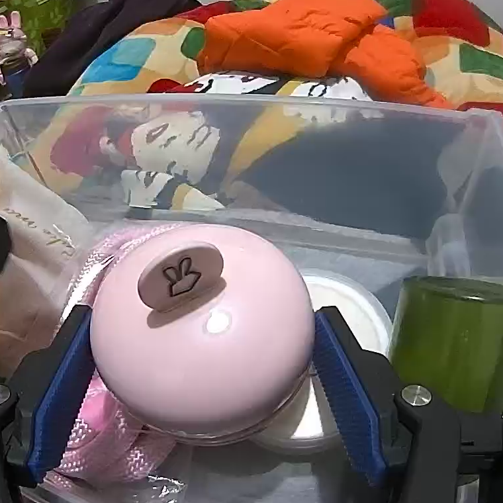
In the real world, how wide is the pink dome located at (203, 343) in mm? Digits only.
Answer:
54
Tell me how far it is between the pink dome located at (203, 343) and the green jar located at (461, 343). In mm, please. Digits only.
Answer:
61
